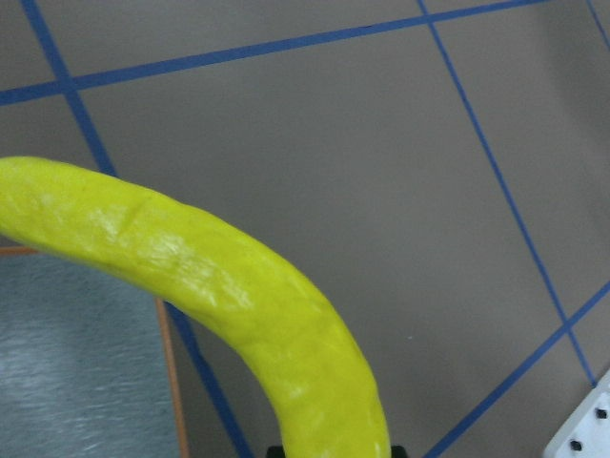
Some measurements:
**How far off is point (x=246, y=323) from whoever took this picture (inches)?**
5.9

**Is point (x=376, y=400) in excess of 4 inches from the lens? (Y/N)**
Y.

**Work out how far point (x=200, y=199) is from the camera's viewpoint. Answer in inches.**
13.8

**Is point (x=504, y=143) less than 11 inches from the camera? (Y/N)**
N.

